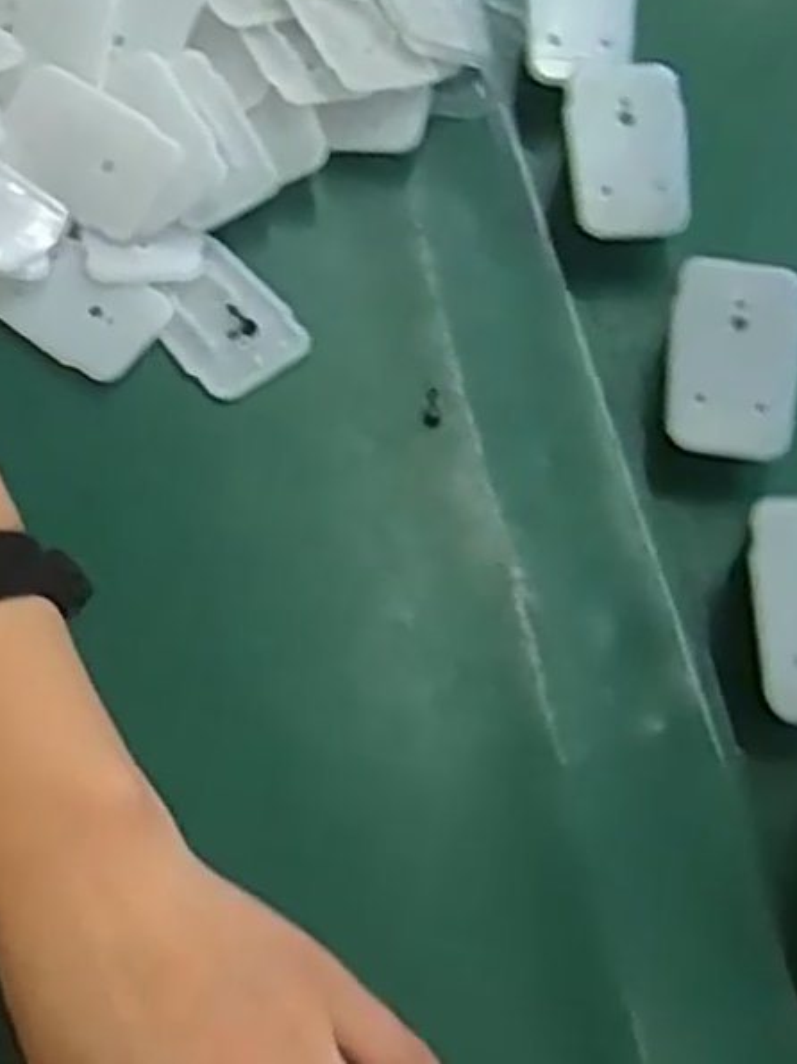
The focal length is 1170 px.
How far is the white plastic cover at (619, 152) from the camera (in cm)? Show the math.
Edge pixels: (626, 62), (626, 241)
True span ~ 6.9 cm
Span in pixels = 241 - 62 = 179 px
Depth = focal length * true span / span in pixels = 1170 * 6.9 / 179 = 45.1 cm
